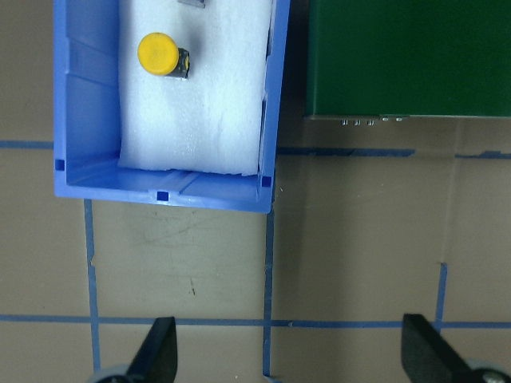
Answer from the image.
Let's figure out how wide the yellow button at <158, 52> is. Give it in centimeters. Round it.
4

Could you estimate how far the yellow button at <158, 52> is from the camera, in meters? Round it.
0.35

